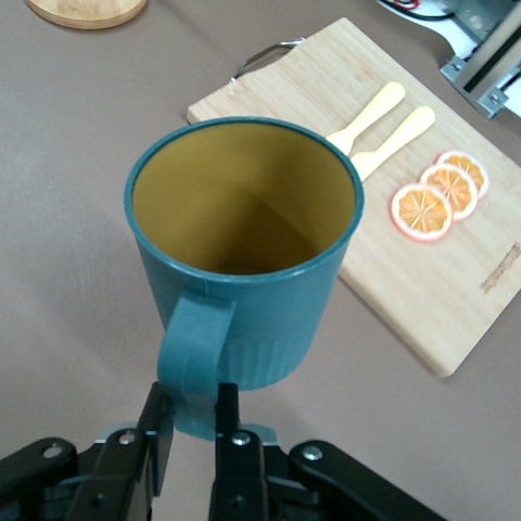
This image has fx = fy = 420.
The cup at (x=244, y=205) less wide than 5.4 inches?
Yes
